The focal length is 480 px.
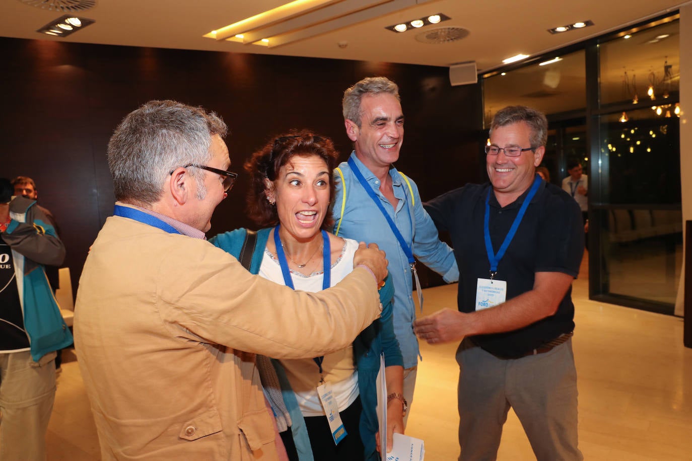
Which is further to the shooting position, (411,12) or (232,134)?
(232,134)

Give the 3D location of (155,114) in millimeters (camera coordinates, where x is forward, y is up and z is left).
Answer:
(1226, 299, 490)

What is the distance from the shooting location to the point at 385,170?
2.34 meters

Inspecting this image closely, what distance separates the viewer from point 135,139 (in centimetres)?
120

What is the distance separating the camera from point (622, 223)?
6.96 m

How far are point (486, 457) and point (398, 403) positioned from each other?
2.83ft

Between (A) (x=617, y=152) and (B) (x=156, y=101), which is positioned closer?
(B) (x=156, y=101)

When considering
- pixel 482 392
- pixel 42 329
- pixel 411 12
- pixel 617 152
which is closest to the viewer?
pixel 482 392

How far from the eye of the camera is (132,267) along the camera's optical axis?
3.44ft

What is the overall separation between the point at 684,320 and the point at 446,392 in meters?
2.95

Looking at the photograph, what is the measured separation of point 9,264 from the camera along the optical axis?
2.79 m

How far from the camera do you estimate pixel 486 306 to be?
2.22m

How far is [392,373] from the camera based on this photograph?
182 cm

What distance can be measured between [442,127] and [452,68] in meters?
1.06

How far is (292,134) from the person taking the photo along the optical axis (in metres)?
1.86

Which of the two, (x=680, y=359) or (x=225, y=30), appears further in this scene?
(x=225, y=30)

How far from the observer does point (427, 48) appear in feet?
23.8

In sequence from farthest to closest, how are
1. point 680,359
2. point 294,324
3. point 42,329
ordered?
point 680,359, point 42,329, point 294,324

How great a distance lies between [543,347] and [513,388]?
0.77ft

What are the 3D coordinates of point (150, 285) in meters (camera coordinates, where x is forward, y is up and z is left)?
(1.03, -0.12, 0.42)

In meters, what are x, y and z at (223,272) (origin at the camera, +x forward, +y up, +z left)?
(1.06, -0.09, 0.27)

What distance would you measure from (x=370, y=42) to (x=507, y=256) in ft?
17.6

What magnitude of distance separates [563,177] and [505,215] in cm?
720
